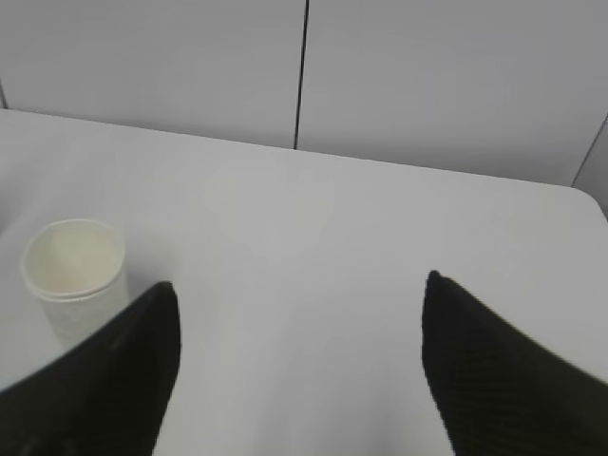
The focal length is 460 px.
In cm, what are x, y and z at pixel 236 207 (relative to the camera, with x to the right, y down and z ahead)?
(-7.7, -0.3, 51.2)

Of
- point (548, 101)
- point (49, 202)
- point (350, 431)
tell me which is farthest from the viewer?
point (548, 101)

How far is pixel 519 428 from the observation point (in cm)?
7.4

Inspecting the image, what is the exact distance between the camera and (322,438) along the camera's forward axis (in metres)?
0.325

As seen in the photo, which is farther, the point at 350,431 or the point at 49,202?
the point at 49,202

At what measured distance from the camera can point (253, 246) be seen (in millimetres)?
466

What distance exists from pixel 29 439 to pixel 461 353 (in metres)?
0.077

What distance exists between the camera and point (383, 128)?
0.616 metres

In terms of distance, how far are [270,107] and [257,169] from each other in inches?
3.61

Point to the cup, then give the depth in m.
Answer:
(74,275), 0.365 m

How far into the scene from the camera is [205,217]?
0.497 m

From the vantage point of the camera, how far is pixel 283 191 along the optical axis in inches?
21.31

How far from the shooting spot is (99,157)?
0.567 metres

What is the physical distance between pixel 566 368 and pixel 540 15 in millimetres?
536

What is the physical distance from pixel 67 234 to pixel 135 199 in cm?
16.2

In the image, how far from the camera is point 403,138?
2.046ft

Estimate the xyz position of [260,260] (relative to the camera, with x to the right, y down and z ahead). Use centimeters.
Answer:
(-4.4, 4.9, 45.2)

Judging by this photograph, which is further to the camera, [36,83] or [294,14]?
[36,83]
